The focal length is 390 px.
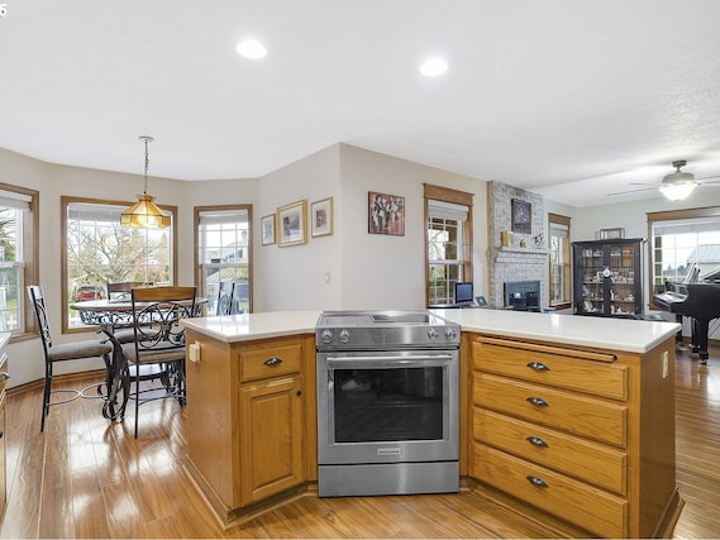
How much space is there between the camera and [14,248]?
4140 millimetres

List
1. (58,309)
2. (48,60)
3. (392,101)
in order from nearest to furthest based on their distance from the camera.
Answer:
(48,60) < (392,101) < (58,309)

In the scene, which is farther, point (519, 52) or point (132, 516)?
point (519, 52)

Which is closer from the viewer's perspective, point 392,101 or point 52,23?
point 52,23

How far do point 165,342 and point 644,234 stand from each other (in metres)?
7.87

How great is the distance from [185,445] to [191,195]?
12.0ft

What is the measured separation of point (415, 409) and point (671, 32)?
243 cm

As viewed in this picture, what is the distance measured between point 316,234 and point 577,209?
6232 mm

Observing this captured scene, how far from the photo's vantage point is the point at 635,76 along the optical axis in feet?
8.52

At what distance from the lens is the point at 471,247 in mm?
5383

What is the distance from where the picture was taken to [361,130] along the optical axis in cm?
355

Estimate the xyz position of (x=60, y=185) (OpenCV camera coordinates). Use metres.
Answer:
(-3.47, -0.98, 4.46)

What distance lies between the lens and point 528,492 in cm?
186

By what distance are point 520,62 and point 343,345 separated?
2.02 metres

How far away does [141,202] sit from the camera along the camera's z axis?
12.0 feet

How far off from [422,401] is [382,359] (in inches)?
12.6

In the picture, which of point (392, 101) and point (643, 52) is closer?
point (643, 52)

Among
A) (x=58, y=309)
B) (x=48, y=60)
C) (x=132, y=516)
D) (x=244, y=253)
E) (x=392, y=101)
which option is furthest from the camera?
(x=244, y=253)

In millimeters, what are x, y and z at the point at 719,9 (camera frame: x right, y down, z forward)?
(1755, -1274, 1933)

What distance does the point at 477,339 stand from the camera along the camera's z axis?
2.05 metres

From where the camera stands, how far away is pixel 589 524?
168 centimetres

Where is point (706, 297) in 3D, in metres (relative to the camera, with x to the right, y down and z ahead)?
(4.41, 0.35, 5.03)

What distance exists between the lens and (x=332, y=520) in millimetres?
1861
